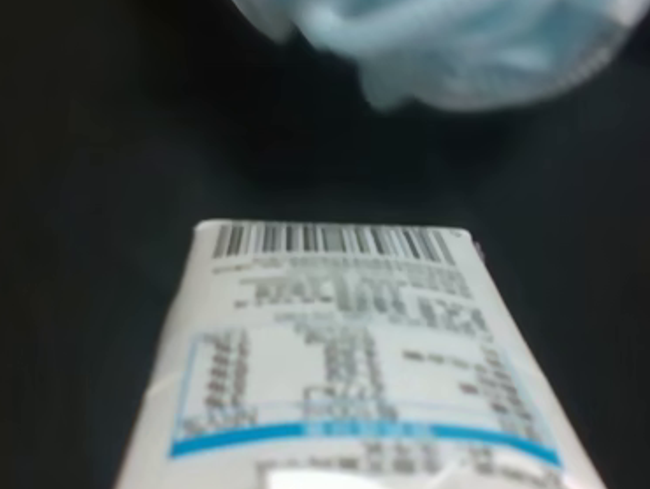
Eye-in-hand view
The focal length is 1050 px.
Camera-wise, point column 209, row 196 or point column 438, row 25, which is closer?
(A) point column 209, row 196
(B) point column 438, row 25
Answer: (B)
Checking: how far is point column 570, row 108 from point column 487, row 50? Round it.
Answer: 3 inches
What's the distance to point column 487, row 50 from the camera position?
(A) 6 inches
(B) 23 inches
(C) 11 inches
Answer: (C)
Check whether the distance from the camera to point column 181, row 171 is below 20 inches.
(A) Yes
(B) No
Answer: (A)
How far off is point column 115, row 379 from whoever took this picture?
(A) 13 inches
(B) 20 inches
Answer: (A)
